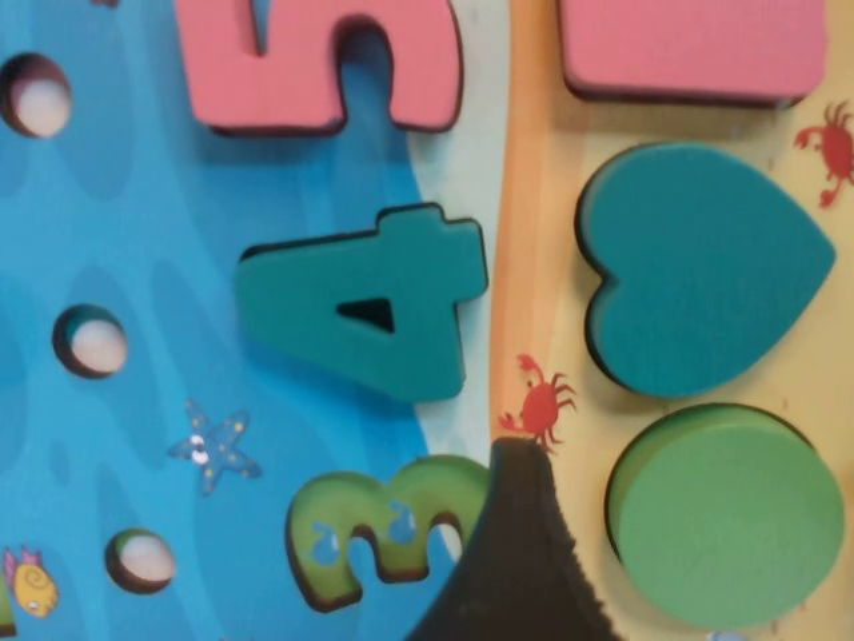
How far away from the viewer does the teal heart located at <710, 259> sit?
11.8 centimetres

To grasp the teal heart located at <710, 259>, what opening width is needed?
3.5 centimetres

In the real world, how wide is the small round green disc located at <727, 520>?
3.5 centimetres

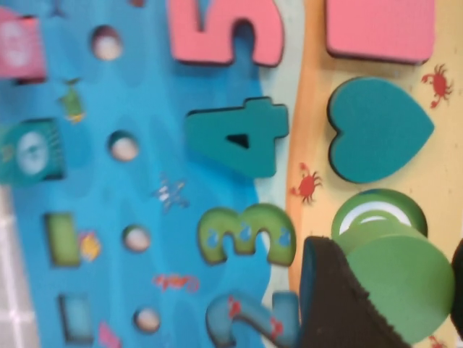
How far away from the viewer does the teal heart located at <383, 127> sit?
15.5 centimetres

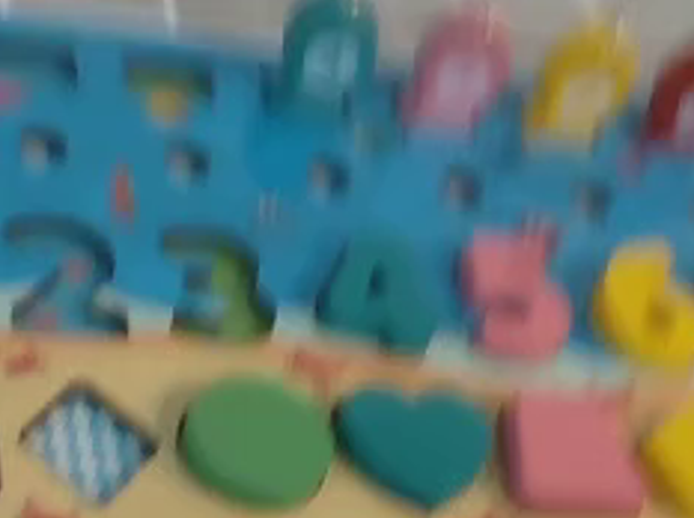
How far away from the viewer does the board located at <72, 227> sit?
43.5 centimetres

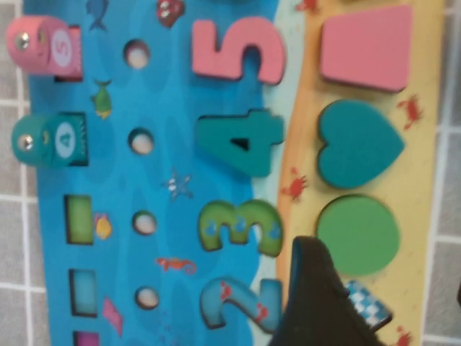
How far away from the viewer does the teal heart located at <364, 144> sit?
18.3 centimetres

